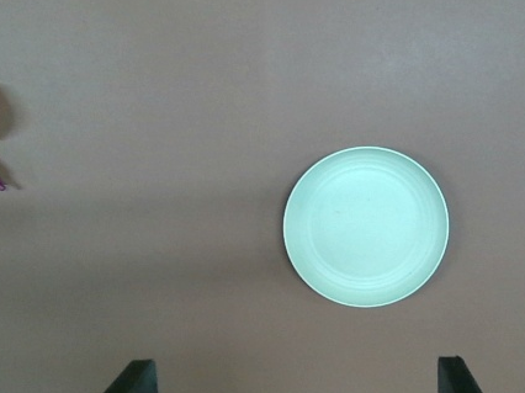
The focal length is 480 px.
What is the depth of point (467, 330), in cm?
69.6
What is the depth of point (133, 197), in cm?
67.9
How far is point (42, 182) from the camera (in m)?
0.679
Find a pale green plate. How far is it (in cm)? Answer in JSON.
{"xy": [366, 222], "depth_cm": 66.9}
